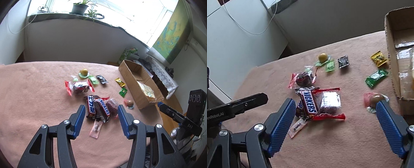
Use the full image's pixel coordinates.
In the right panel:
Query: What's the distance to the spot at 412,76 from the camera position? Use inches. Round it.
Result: 6
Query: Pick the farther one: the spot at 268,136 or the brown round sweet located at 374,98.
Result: brown round sweet located at 374,98
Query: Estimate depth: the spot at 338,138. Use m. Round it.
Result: 0.21
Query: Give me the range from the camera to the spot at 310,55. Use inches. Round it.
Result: 17
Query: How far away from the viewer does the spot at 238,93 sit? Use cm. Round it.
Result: 57
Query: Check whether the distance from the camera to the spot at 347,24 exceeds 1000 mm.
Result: no
